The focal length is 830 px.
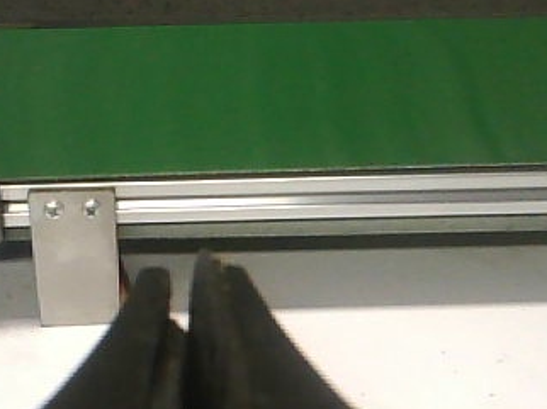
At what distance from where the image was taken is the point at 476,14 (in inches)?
20.41

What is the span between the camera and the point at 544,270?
0.402m

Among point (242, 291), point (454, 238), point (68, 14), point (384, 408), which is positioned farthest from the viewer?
point (68, 14)

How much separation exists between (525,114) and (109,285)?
0.195m

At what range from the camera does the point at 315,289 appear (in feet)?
1.245

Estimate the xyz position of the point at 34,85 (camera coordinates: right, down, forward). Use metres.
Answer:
(-0.112, -0.055, 0.379)

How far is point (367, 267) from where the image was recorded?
395 millimetres

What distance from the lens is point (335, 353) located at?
0.349 m

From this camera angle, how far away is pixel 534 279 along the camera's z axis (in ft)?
1.298

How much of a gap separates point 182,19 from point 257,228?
0.668ft

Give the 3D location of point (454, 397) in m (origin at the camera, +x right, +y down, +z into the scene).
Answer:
(0.068, 0.073, 0.334)

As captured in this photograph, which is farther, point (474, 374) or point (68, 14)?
point (68, 14)

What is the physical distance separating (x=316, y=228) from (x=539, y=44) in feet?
0.582

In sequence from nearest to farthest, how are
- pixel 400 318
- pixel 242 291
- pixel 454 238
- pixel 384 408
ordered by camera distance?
pixel 242 291
pixel 384 408
pixel 400 318
pixel 454 238

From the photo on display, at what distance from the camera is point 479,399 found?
0.334 metres

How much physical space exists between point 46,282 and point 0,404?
50 millimetres

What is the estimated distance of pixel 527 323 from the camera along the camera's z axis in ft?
1.216

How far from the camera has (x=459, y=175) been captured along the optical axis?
0.336 metres

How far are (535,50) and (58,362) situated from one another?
0.279 metres

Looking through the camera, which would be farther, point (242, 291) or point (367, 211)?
point (367, 211)

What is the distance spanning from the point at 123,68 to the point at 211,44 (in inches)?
2.01

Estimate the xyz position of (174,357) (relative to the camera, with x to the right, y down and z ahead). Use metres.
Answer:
(-0.013, 0.020, 0.109)

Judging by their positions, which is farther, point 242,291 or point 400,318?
point 400,318
